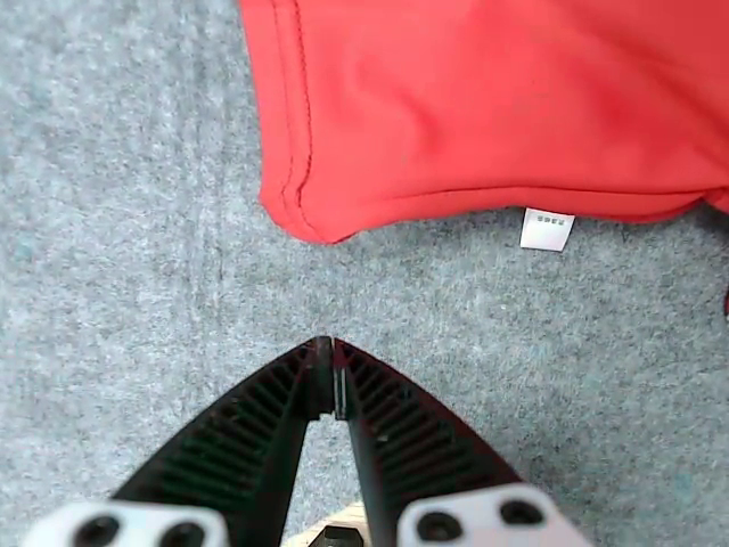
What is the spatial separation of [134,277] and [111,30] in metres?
0.083

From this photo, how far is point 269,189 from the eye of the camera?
171mm

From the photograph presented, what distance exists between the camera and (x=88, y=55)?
0.550 ft

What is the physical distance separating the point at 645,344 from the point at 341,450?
12.2 centimetres

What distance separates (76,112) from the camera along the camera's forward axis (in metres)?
0.173

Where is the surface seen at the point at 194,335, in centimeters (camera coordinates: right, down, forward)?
(-5.9, 2.6, 19.5)

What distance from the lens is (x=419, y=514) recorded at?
0.073 m

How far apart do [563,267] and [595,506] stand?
0.105m

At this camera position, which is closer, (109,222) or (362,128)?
(362,128)

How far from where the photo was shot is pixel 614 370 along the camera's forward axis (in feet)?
0.642

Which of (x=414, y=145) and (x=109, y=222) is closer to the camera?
(x=414, y=145)

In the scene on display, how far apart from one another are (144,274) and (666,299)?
0.620 ft

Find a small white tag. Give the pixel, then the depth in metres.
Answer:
[547, 228], 0.181 metres

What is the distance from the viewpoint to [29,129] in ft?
0.574

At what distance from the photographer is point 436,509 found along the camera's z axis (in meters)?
0.075

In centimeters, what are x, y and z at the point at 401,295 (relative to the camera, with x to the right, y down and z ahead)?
(1.9, 1.0, 18.9)

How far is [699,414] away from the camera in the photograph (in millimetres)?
200

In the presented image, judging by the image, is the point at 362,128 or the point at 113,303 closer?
the point at 362,128
